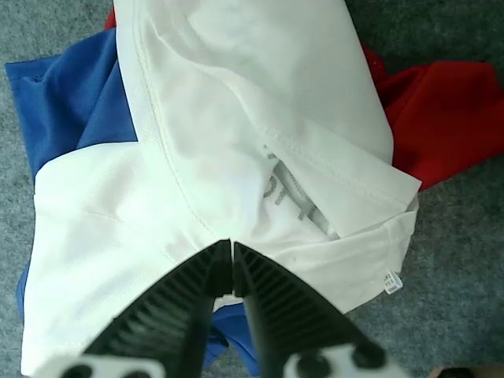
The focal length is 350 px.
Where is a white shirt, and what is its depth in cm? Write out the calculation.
Location: (237, 118)
Edges: (35, 187), (417, 187)
Size in pixels = 417 - 35 = 382 px
Real size ~ 20.7 cm
Distance from the camera = focal length * real size / size in pixels = 350 * 20.7 / 382 = 19.0 cm
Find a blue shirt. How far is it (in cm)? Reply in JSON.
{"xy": [75, 103], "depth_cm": 20.1}
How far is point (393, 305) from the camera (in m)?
0.233
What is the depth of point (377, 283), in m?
0.213
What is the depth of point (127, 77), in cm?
18.6
